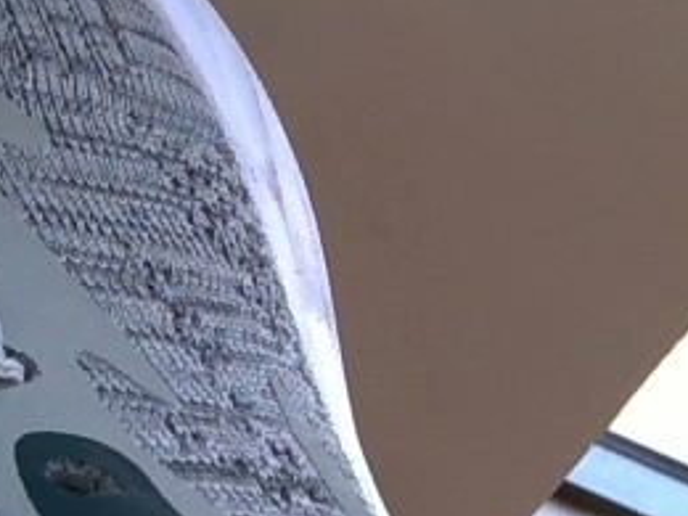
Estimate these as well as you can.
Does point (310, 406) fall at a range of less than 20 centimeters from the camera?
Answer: Yes
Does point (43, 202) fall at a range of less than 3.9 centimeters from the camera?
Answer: No
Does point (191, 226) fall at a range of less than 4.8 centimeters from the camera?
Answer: No
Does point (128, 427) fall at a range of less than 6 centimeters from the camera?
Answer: No
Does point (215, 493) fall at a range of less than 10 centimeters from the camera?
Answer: Yes
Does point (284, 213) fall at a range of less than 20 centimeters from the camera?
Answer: Yes
